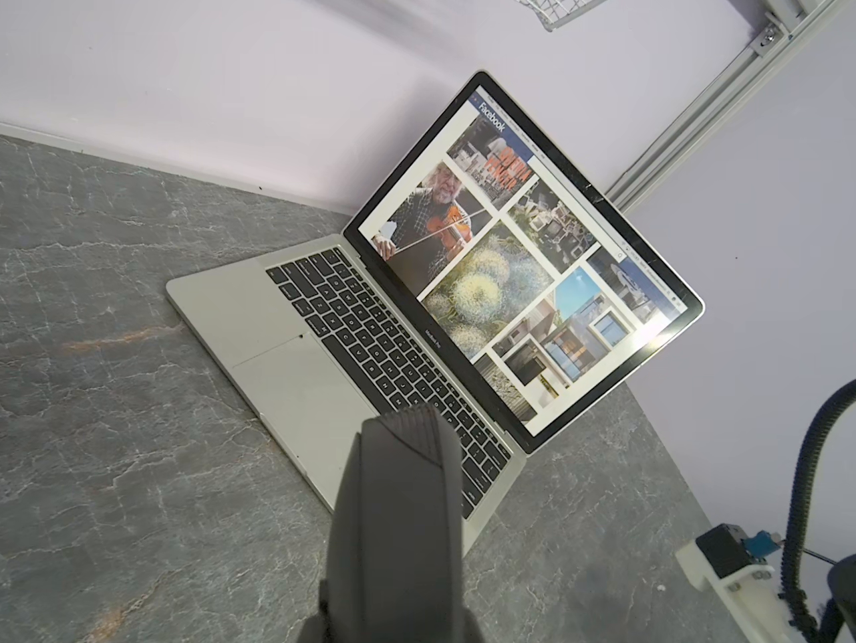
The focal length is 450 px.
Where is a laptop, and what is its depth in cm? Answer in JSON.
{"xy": [489, 297], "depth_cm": 46.2}
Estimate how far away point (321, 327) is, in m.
0.42
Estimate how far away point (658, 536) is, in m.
0.53
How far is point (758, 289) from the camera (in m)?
0.60
